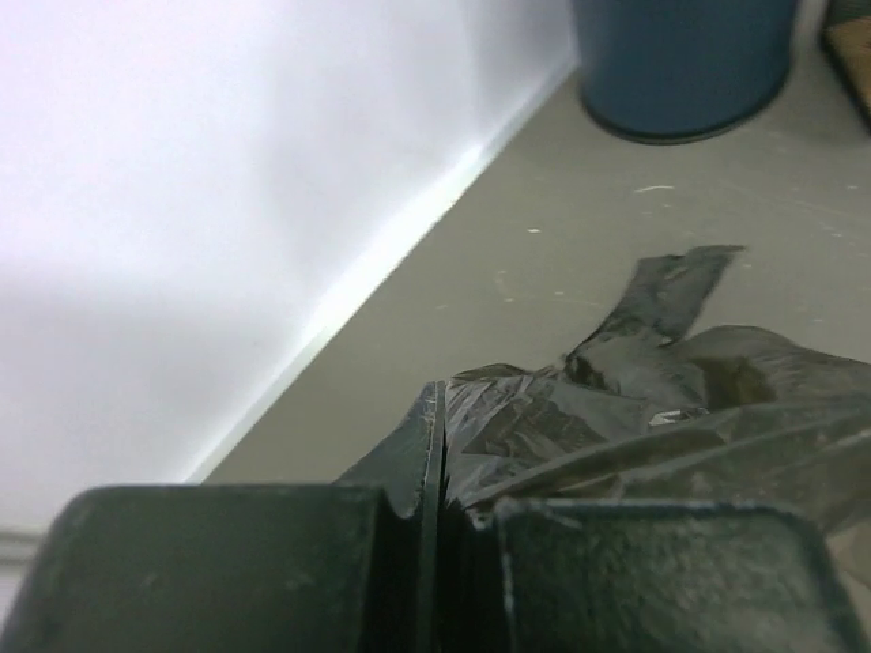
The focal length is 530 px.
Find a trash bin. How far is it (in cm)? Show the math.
Position in the image: (675, 71)
Edges: (581, 71), (787, 71)
Apparent span = 787 - 581 = 206 px
True span ≈ 21.5 cm
Distance = focal length * true span / apparent span = 530 * 21.5 / 206 = 55.3 cm
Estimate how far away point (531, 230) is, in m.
0.613
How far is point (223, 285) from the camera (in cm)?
55.0
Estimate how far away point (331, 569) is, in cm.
3.1
